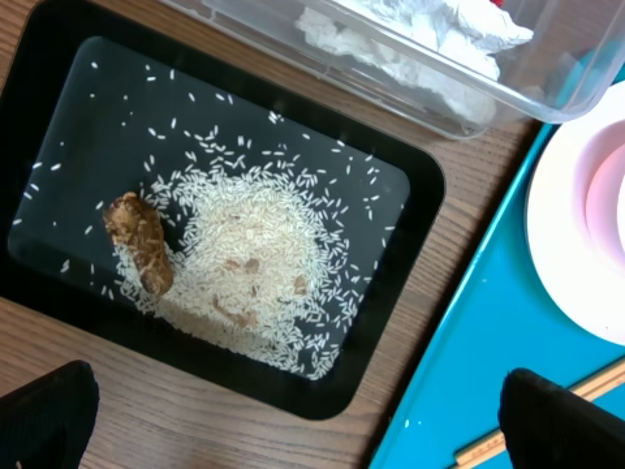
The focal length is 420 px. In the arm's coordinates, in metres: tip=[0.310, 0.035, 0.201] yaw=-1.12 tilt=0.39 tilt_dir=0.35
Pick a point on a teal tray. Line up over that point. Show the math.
Teal tray: at (505, 330)
Spot straight below the gripper: (287, 264)
Error right in the picture ≈ 0.161 m
Error up in the picture ≈ -0.049 m
Picture right, in the arm's axes = (cos(yaw), sin(yaw)) = (cos(-1.12), sin(-1.12)) = (0.436, -0.900)
Picture up, in the arm's axes = (-sin(yaw), cos(yaw)) = (0.900, 0.436)
Move = error right × picture right + error up × picture up = 0.161 × (0.436, -0.900) + (-0.049) × (0.900, 0.436) = (0.026, -0.166) m
Goal = tip + move = (0.310, 0.035) + (0.026, -0.166) = (0.336, -0.131) m
Distance to move = √(0.026² + (-0.166)²) = 0.168 m
Already lined up (within 0.02 m)? 0.168 ≥ 0.02, so no
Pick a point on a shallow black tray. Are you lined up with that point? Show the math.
Shallow black tray: at (22, 141)
Spot straight below the gripper: (287, 264)
Error right in the picture ≈ -0.173 m
Error up in the picture ≈ 0.081 m
Picture right, in the arm's axes = (cos(yaw), sin(yaw)) = (cos(-1.12), sin(-1.12)) = (0.436, -0.900)
Picture up, in the arm's axes = (-sin(yaw), cos(yaw)) = (0.900, 0.436)
Move = error right × picture right + error up × picture up = -0.173 × (0.436, -0.900) + 0.081 × (0.900, 0.436) = (-0.003, 0.191) m
Goal = tip + move = (0.310, 0.035) + (-0.003, 0.191) = (0.307, 0.226) m
Distance to move = √((-0.003)² + 0.191²) = 0.191 m
Lined up (within 0.02 m)? 0.191 ≥ 0.02, so no
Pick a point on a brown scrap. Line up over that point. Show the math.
Brown scrap: at (130, 215)
Spot straight below the gripper: (287, 264)
Error right in the picture ≈ -0.100 m
Error up in the picture ≈ 0.033 m
Picture right, in the arm's axes = (cos(yaw), sin(yaw)) = (cos(-1.12), sin(-1.12)) = (0.436, -0.900)
Picture up, in the arm's axes = (-sin(yaw), cos(yaw)) = (0.900, 0.436)
Move = error right × picture right + error up × picture up = -0.100 × (0.436, -0.900) + 0.033 × (0.900, 0.436) = (-0.014, 0.104) m
Goal = tip + move = (0.310, 0.035) + (-0.014, 0.104) = (0.296, 0.139) m
Distance to move = √((-0.014)² + 0.104²) = 0.105 m
Already lined up (within 0.02 m)? 0.105 ≥ 0.02, so no
